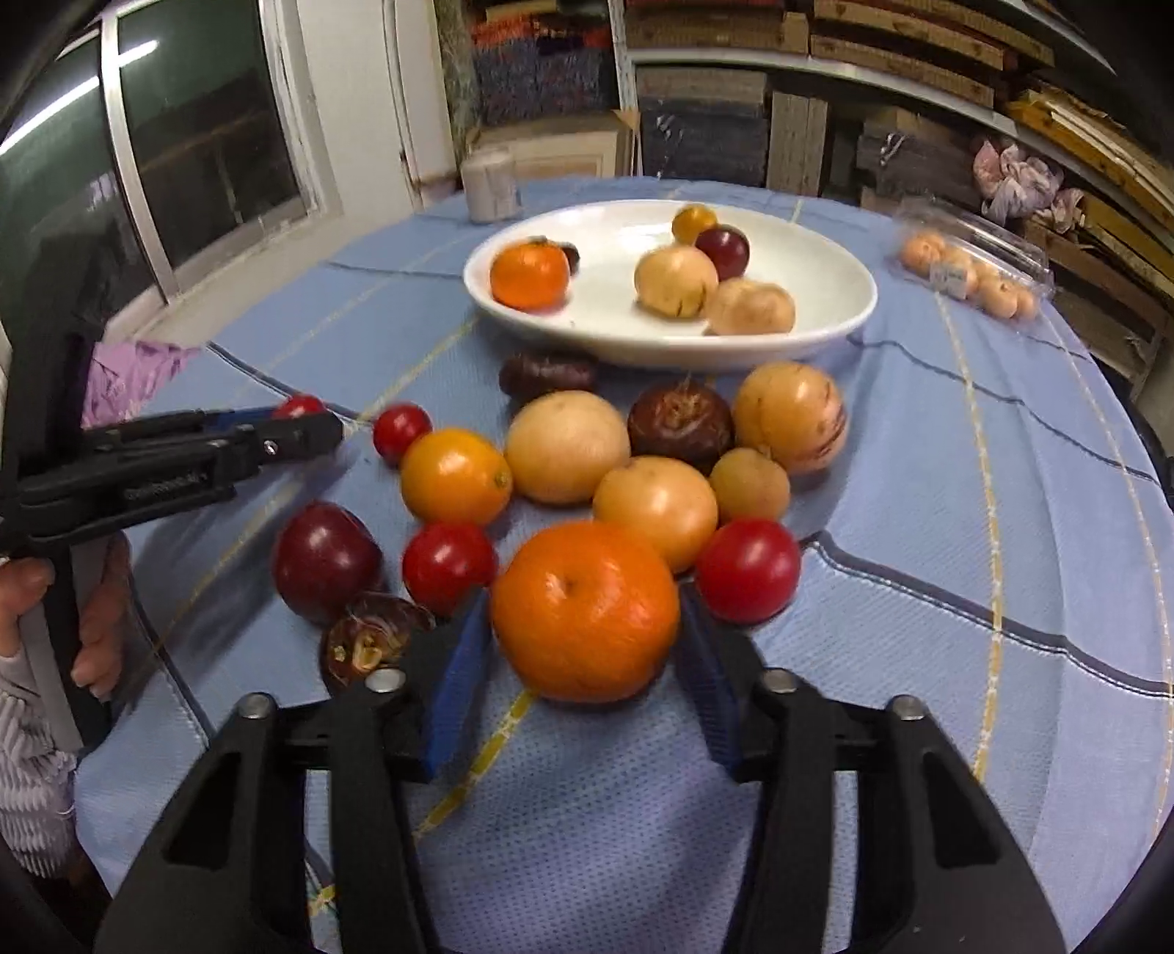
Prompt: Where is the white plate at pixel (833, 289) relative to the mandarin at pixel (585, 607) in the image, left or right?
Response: Right

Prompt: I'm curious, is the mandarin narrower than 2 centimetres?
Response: No

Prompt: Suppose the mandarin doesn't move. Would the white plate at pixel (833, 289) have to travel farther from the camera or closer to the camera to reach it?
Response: Closer

